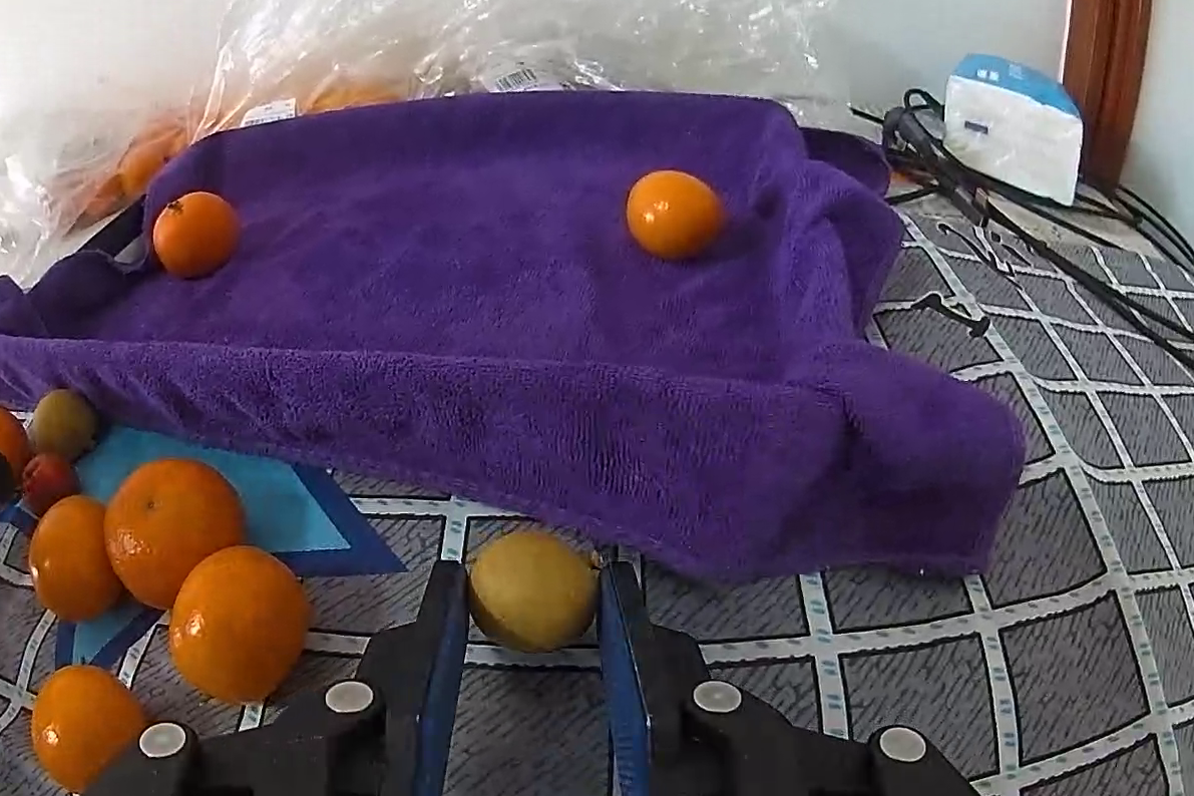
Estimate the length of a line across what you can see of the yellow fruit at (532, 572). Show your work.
Real size ≈ 2.4 cm
Edges: (532, 528), (532, 653)
Apparent size = 653 - 528 = 125 px
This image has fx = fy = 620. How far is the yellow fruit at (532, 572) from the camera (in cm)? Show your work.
Distance from the camera = focal length · real size / apparent size = 620 · 2.4 / 125 = 11.9 cm
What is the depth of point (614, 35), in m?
0.315
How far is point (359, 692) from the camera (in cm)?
7.6
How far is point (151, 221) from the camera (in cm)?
27.1
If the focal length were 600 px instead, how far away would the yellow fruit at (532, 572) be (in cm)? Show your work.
Distance from the camera = focal length · real size / apparent size = 600 · 2.4 / 125 = 11.5 cm
